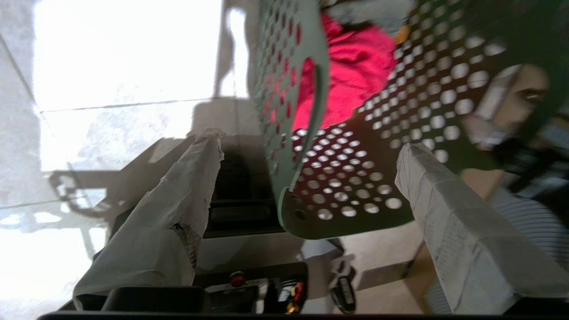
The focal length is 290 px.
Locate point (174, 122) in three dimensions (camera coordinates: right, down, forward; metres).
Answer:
(-0.220, -0.083, 0.586)

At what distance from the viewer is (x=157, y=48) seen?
499mm

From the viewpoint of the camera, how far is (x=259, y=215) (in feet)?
1.546

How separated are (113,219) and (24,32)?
0.419 m

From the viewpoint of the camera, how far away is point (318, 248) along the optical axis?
0.508 metres

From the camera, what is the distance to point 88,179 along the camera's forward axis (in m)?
0.609

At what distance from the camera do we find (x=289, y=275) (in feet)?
1.787

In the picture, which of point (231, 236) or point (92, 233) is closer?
point (231, 236)

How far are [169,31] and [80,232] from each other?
0.523 m

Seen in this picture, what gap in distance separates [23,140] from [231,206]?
401 millimetres

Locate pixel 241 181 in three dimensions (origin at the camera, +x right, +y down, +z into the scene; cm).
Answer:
(-8.3, 3.5, 56.3)

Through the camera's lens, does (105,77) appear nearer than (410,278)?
Yes

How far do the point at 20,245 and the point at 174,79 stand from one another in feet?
1.770

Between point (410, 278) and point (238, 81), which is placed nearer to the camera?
point (238, 81)

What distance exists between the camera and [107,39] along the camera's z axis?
18.48 inches

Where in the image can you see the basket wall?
[285,134]

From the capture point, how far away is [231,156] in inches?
26.52

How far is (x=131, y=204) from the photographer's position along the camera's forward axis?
0.676 metres
